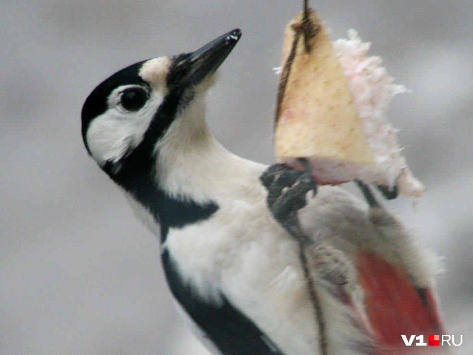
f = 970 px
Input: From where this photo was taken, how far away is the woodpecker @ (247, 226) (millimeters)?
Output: Maybe 276 millimeters.
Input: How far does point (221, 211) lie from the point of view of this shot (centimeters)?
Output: Approximately 28 centimeters.
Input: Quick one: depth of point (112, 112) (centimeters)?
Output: The camera is 29 centimeters from point (112, 112).
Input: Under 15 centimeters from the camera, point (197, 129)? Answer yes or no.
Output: no
